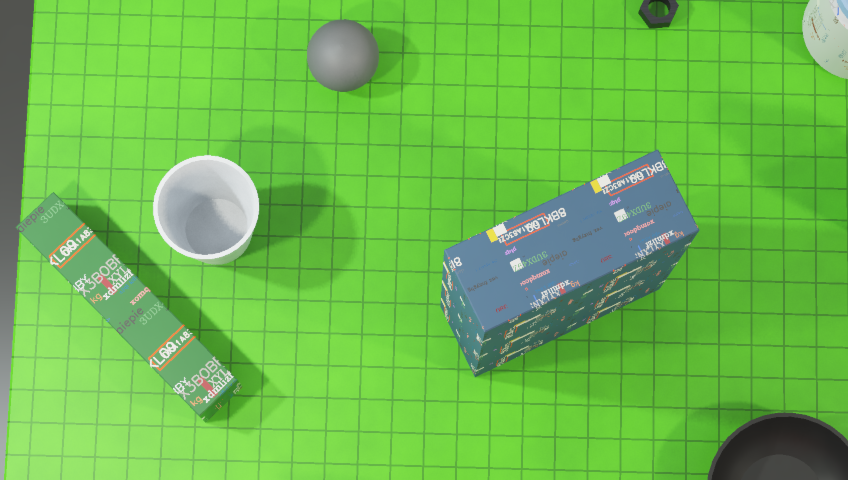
Q: What distance separates the point at (225, 217) from the camera? Answer in a sentence.
A: From the viewpoint of this photo, the point at (225, 217) is 1.59 m away.
Q: The nut @ (655, 20) to the box @ (129, 307), how far? Answer in a sentence.
A: The direct distance between the nut @ (655, 20) and the box @ (129, 307) works out to 0.45 m.
Q: Depth to the cup @ (207, 209), please. Answer in a sentence.
A: The camera is separated from the cup @ (207, 209) by 1.59 m.
